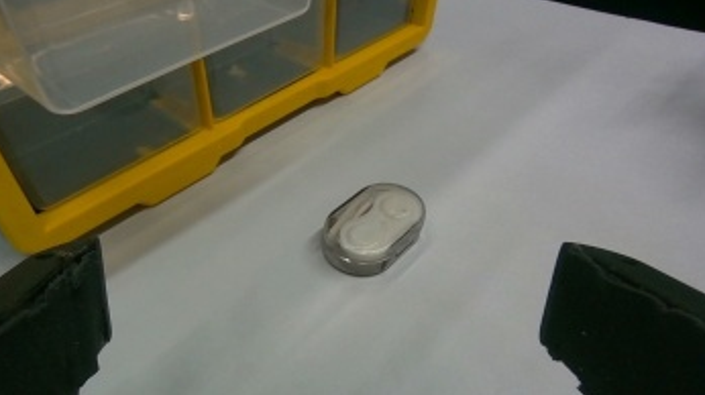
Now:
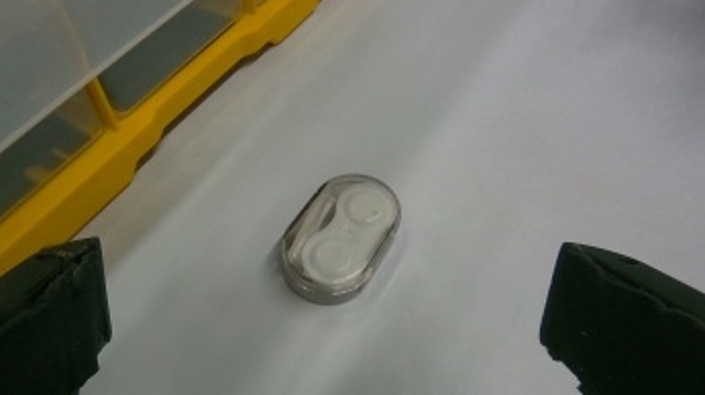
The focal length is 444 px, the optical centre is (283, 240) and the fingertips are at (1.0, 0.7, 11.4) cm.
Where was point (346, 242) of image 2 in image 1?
[377, 228]
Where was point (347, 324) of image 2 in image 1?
[368, 292]
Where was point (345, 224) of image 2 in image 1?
[378, 216]
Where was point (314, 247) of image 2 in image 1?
[351, 228]
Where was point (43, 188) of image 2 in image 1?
[147, 160]
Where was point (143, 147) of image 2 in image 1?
[227, 147]
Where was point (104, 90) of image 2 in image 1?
[211, 100]
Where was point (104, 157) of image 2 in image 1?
[197, 146]
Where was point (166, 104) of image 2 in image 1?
[251, 118]
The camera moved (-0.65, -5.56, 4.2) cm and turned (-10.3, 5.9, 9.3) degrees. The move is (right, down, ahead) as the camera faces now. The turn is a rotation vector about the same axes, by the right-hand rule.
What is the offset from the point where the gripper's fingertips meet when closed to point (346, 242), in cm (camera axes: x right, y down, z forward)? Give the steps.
Match in image 1: (377, 228)
Lens distortion: small
Corrected for the turn = (377, 228) rotated by (10.3, -5.9, -9.3) degrees = (322, 136)
Parallax in y = 136 − 242 = -106 px
Pixels from centre = 136 − 240 = -104 px
Depth = (focal length × move down − pixels from centre × move ahead) ÷ parallax = (444 × (-5.56) − (-104) × 4.2) ÷ (-106) = (-2468.64 − (-436.8)) ÷ (-106) = -2031.84 ÷ (-106) = 19.2 cm
Right of the camera = (x − centre x) × depth ÷ focal length = (346 − 283) × 19.2 ÷ 444 = 2.7 cm
Down from the camera = (y − centre y) × depth ÷ focal length = (242 − 240) × 19.2 ÷ 444 = 0.1 cm
From the fingertips = (right, down, depth) − fingertips = (2.7, 0.1, 19.2) − (1.0, 0.7, 11.4) = (1.7, -0.6, 7.8) cm
If I closed now, would that point be between the fingertips? no
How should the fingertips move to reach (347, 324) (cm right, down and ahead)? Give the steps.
Match in image 1: (368, 292)
Lens distortion: small
Corrected for the turn = (368, 292) rotated by (10.3, -5.9, -9.3) degrees = (322, 202)
Parallax in y = 202 − 324 = -122 px
Pixels from centre = 202 − 240 = -38 px
Depth = (focal length × move down − pixels from centre × move ahead) ÷ parallax = (444 × (-5.56) − (-38) × 4.2) ÷ (-122) = (-2468.64 − (-159.6)) ÷ (-122) = -2309.04 ÷ (-122) = 18.9 cm
Right of the camera = (x − centre x) × depth ÷ focal length = (347 − 283) × 18.9 ÷ 444 = 2.7 cm
Down from the camera = (y − centre y) × depth ÷ focal length = (324 − 240) × 18.9 ÷ 444 = 3.6 cm
From the fingertips = (right, down, depth) − fingertips = (2.7, 3.6, 18.9) − (1.0, 0.7, 11.4) = (1.7, 2.9, 7.5) cm
If I closed now, would that point be between the fingertips? no
